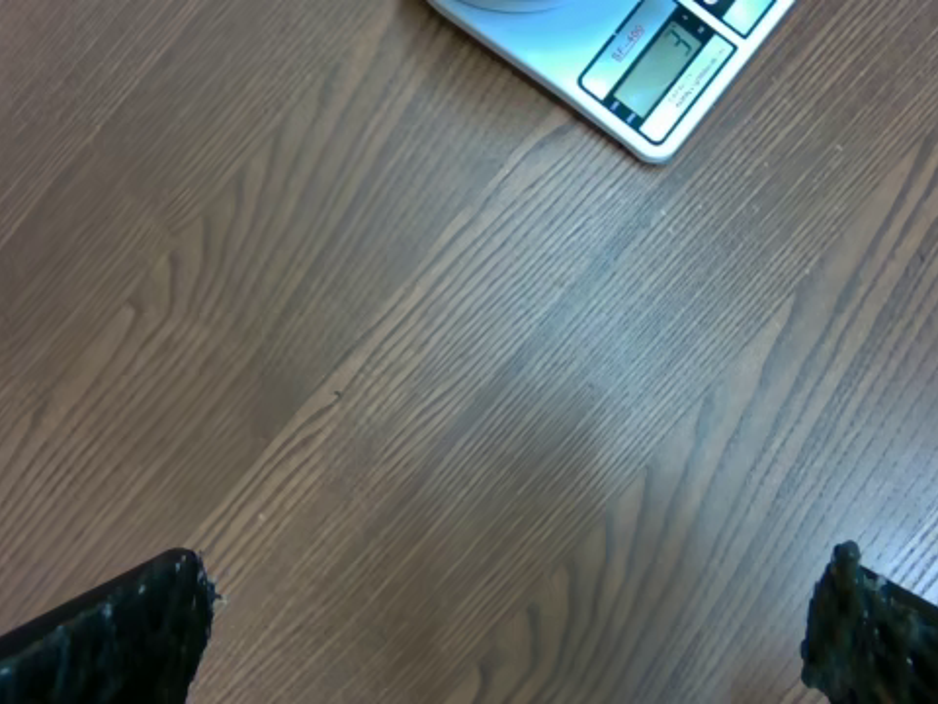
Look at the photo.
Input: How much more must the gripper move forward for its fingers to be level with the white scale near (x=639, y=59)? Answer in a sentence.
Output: The remaining forward travel before the fingers are even with the white scale near (x=639, y=59) is 0.293 meters.
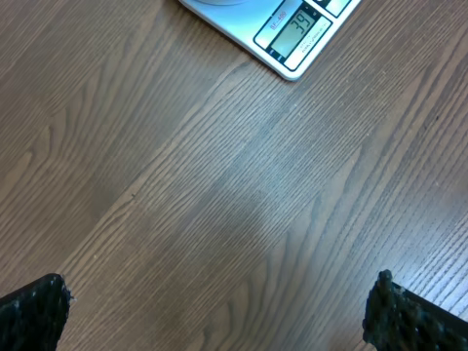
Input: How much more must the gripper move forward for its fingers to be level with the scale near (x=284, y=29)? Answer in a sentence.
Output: The remaining forward travel before the fingers are even with the scale near (x=284, y=29) is 0.292 meters.
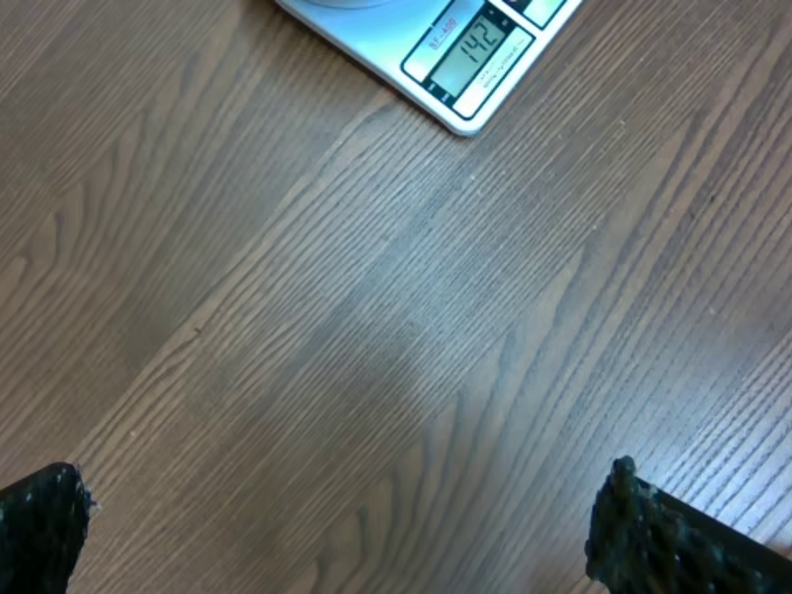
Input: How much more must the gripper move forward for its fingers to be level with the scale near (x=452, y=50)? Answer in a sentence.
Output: The remaining forward travel before the fingers are even with the scale near (x=452, y=50) is 0.292 meters.
